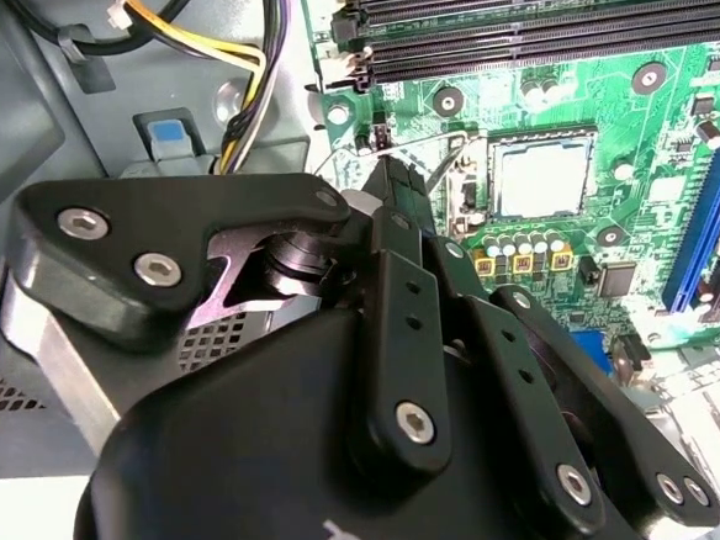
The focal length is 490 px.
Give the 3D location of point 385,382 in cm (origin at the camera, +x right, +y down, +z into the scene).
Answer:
(0.4, 1.7, 7.2)

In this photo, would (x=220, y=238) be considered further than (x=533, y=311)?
No

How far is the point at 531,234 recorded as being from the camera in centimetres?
23.3

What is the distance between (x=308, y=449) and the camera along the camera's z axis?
0.212ft

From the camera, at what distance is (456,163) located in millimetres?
208

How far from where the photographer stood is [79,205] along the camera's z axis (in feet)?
0.25

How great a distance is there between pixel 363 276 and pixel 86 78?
165 millimetres

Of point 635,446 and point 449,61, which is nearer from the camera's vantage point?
point 635,446

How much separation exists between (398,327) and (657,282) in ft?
0.73

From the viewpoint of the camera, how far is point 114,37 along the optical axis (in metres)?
0.19

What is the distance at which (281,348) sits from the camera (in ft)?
0.26

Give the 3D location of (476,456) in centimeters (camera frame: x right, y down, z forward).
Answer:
(1.9, 3.0, 7.9)

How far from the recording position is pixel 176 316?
7.2cm

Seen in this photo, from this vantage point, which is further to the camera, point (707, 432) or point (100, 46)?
point (707, 432)

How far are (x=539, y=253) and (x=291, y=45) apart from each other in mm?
148

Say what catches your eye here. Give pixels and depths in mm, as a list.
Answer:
- cpu (544, 175): 206 mm

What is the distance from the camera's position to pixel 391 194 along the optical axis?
151 millimetres

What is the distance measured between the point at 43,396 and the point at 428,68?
0.516 feet
